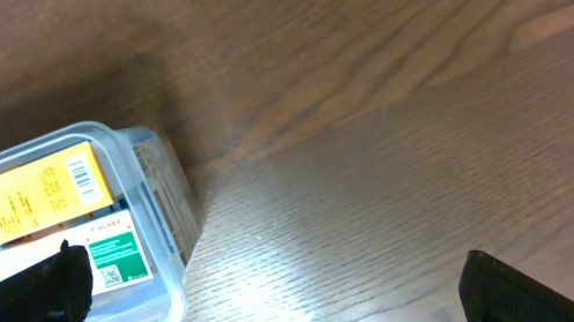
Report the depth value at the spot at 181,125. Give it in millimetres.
296

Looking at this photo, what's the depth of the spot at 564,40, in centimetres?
29

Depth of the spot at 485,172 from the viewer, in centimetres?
31

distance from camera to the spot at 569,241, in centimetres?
32

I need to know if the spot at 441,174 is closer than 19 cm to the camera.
nope

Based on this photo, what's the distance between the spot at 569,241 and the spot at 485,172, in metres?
0.10

